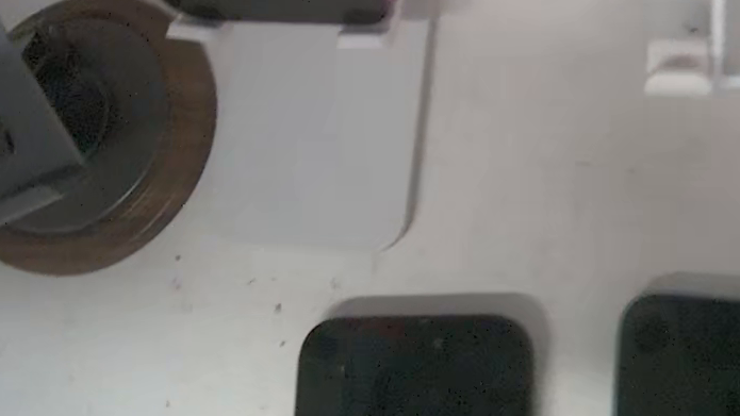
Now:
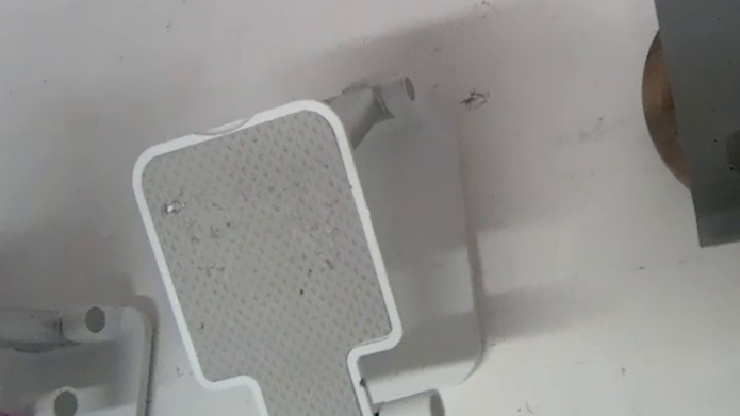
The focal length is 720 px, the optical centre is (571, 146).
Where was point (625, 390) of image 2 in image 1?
out of view
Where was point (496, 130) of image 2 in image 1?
out of view
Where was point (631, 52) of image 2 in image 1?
out of view
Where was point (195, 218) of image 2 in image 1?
out of view
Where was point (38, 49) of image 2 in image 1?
out of view
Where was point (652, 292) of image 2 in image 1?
out of view
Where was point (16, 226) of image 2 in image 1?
out of view
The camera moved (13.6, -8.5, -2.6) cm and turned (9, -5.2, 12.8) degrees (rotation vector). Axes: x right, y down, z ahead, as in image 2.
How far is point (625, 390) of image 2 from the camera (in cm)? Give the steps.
Same point in image 1: out of view, so can't triangulate
Estimated depth ≈ 23.8 cm
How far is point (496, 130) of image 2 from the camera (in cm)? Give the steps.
Same point in image 1: out of view, so can't triangulate
Estimated depth ≈ 28.5 cm
